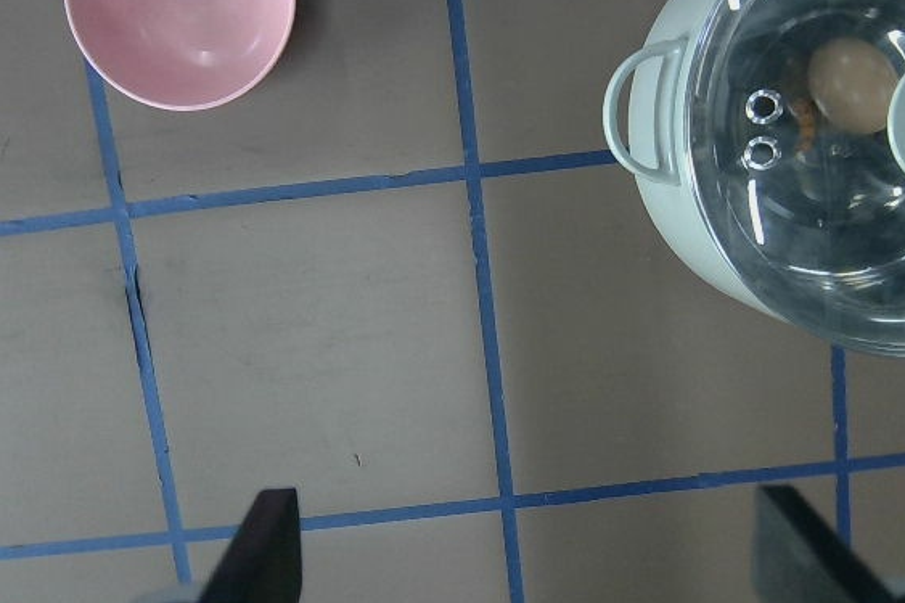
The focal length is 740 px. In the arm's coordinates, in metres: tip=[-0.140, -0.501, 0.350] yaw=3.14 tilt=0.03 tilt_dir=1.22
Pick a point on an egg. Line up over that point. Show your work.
Egg: pixel (851, 77)
Going straight down, the gripper lands at: (487, 254)
Error right in the picture ~ 0.202 m
Error up in the picture ~ 0.110 m
Picture right, in the arm's axes = (cos(yaw), sin(yaw)) = (cos(3.14), sin(3.14)) = (-1.000, 0.002)
Picture up, in the arm's axes = (-sin(yaw), cos(yaw)) = (-0.002, -1.000)
Move = error right * picture right + error up * picture up = 0.202 * (-1.000, 0.002) + 0.110 * (-0.002, -1.000) = (-0.202, -0.110) m
Goal = tip + move = (-0.140, -0.501) + (-0.202, -0.110) = (-0.342, -0.611) m
Length of the move = sqrt((-0.202)**2 + (-0.110)**2) = 0.230 m
Lined up before the move (within 0.02 m)? 0.230 >= 0.02, so no
